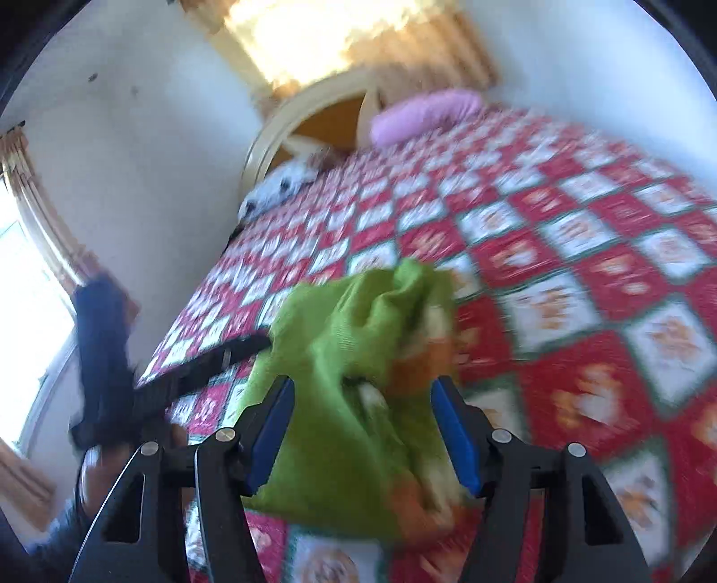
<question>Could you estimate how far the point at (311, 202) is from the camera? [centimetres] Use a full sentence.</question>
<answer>The distance between the lens and the point at (311, 202) is 96.4 centimetres.</answer>
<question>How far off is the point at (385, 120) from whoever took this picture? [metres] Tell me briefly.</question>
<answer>The point at (385, 120) sits 1.008 metres from the camera.</answer>
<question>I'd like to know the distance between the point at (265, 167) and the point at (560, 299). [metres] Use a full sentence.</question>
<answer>The distance from the point at (265, 167) to the point at (560, 299) is 1.827 metres.</answer>
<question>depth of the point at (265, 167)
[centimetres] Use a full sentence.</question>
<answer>From the viewpoint of this photo, the point at (265, 167) is 155.3 centimetres away.</answer>
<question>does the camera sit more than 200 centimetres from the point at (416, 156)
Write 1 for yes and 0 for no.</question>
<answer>0</answer>
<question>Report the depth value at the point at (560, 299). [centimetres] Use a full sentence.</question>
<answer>In camera coordinates, the point at (560, 299) has a depth of 19.7 centimetres.</answer>
